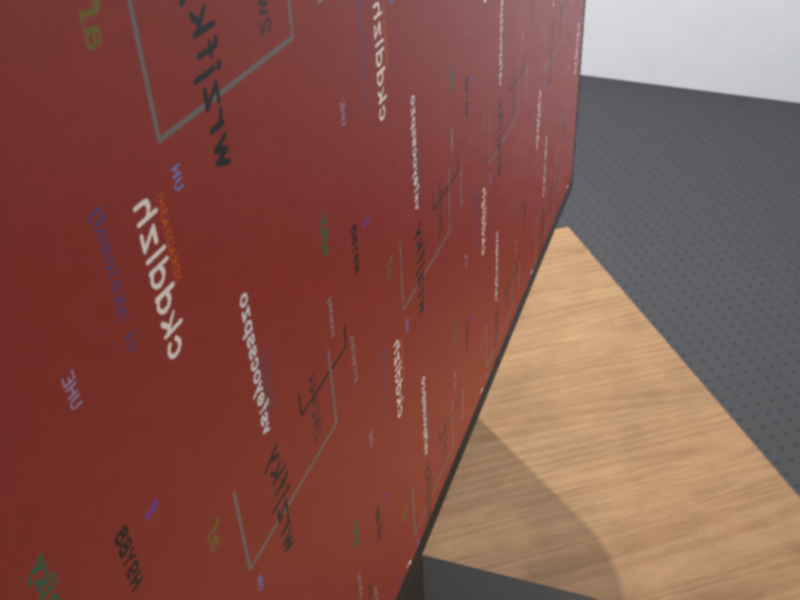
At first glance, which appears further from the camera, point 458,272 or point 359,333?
point 458,272

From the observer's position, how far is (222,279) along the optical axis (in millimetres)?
159

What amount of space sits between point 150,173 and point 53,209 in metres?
0.021

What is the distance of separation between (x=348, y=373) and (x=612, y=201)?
2571 mm

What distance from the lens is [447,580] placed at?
495 mm

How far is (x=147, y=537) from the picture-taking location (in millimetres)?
149

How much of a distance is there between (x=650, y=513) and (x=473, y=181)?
0.305 metres

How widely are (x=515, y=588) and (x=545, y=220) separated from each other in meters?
0.199

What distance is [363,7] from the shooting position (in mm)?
201

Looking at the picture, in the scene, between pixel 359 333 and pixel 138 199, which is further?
pixel 359 333

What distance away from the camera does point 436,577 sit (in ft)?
1.630

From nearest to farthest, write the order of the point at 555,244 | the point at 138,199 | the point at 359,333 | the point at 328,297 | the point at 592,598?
the point at 138,199 → the point at 328,297 → the point at 359,333 → the point at 592,598 → the point at 555,244

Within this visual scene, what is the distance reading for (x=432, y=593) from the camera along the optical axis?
48.8cm

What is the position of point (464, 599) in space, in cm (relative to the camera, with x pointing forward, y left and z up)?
(48.4, -3.4, -16.0)

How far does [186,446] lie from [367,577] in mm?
133

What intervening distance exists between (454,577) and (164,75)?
41.3 centimetres

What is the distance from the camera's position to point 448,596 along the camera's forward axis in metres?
0.486

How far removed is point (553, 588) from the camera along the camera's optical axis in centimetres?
48.7

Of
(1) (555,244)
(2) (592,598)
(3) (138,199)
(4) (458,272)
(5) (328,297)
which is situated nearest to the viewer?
(3) (138,199)

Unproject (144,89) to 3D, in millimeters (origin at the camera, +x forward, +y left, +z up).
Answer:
(129, 36, 30)

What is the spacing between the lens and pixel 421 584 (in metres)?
0.386

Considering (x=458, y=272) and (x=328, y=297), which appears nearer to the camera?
(x=328, y=297)

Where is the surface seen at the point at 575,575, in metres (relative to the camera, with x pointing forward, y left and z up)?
(0.507, -0.098, -0.154)
